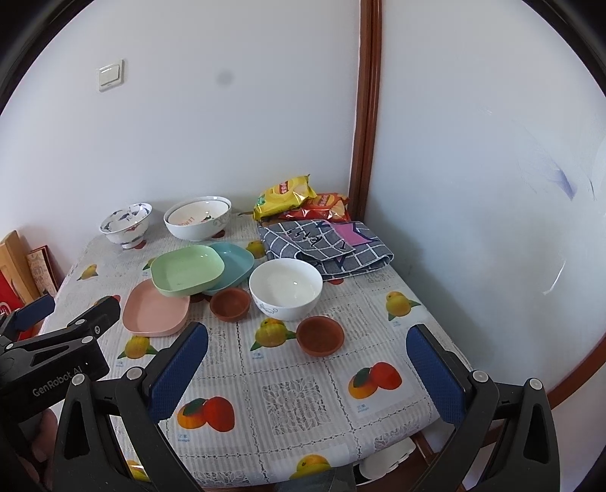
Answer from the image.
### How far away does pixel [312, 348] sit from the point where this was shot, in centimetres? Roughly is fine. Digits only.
32

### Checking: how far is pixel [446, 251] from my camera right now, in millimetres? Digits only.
497

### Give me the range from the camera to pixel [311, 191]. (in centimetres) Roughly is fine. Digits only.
60

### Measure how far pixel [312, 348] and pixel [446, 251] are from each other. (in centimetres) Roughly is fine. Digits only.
40

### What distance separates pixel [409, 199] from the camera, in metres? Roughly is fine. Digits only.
0.60

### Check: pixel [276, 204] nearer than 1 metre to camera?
Yes.

